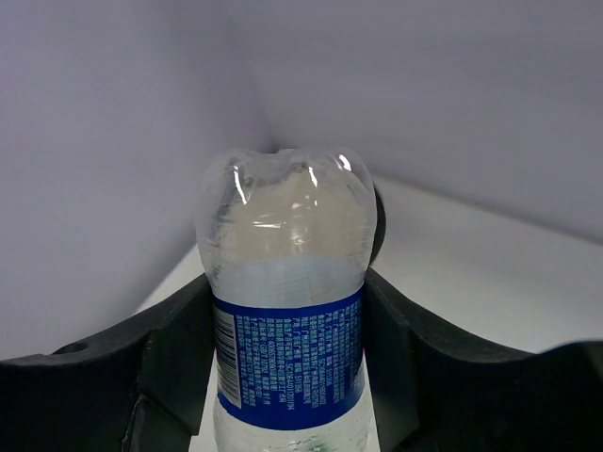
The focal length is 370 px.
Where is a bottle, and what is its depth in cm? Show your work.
Position in the image: (285, 223)
Opposite edges: (215, 299), (360, 299)
Size in pixels = 360 − 215 = 145 px
Real size ≈ 4.6 cm
Depth = focal length × real size / size in pixels = 370 × 4.6 / 145 = 11.7 cm
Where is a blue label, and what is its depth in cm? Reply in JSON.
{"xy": [287, 362], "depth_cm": 10.9}
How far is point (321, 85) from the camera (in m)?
0.654
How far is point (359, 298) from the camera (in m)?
0.121
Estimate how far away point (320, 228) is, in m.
0.121
